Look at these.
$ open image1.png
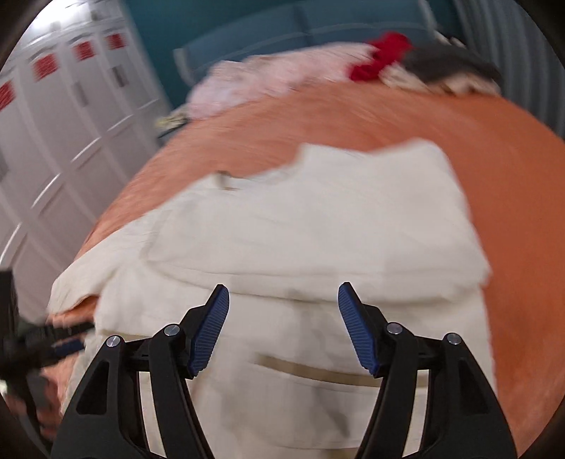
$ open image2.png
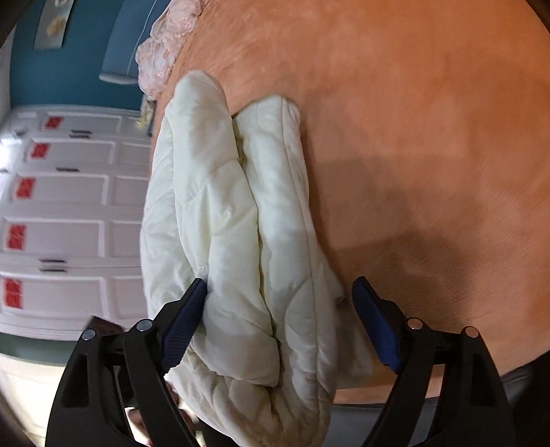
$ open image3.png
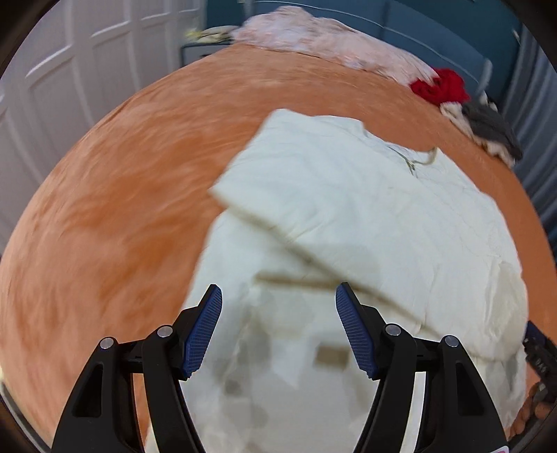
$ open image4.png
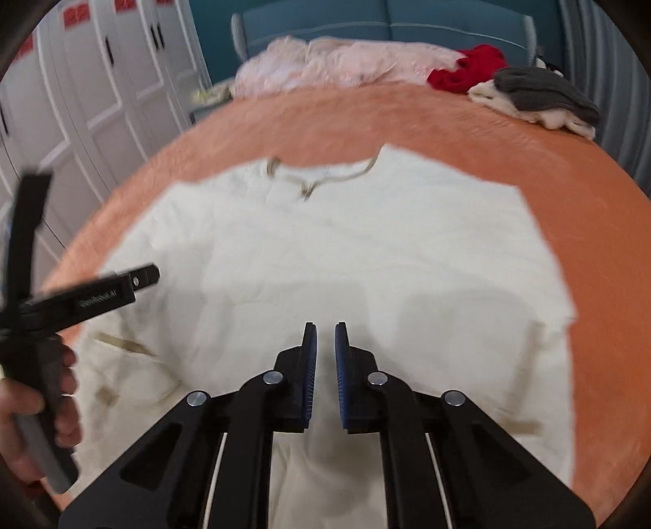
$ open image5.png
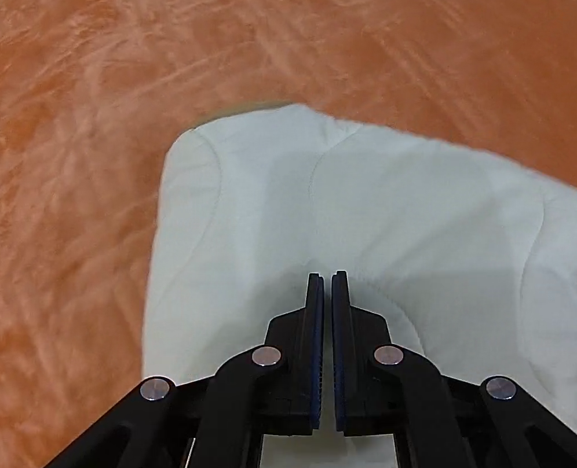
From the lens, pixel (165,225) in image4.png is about 0.270 m away.
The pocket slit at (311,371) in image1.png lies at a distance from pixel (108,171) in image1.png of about 1.605 m.
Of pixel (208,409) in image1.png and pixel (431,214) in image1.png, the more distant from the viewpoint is pixel (431,214) in image1.png.
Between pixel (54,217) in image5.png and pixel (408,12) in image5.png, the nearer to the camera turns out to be pixel (54,217) in image5.png.
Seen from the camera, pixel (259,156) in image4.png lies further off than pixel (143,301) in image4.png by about 0.246 m.
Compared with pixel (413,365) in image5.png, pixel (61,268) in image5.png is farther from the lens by 0.121 m.
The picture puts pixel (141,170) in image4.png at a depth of 0.588 m.
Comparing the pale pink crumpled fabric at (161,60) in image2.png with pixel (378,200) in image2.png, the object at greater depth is the pale pink crumpled fabric at (161,60) in image2.png.
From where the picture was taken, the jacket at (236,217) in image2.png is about 0.121 m away.
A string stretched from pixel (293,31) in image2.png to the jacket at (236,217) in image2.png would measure 0.201 m.
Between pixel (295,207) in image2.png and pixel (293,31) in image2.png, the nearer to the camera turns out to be pixel (295,207) in image2.png.
